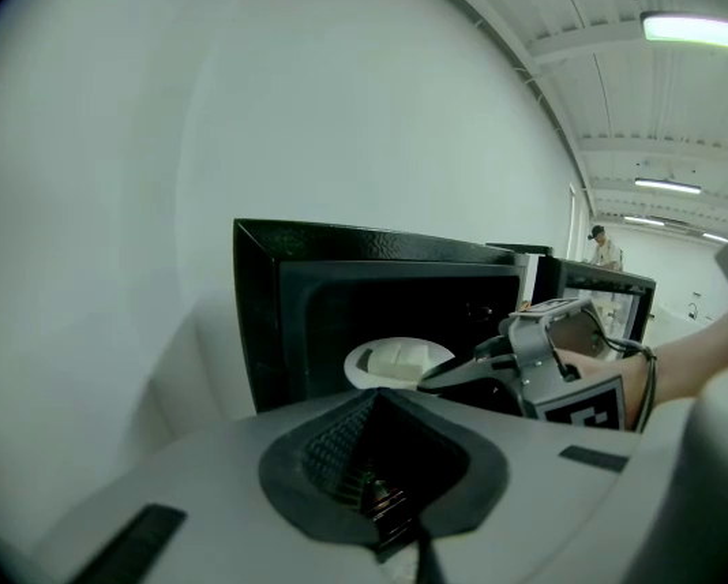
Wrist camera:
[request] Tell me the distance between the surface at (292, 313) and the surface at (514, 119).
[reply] roughly 173.1 cm
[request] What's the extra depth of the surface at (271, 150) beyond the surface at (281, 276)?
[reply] roughly 34.6 cm
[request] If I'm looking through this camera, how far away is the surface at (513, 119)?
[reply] roughly 89.9 cm
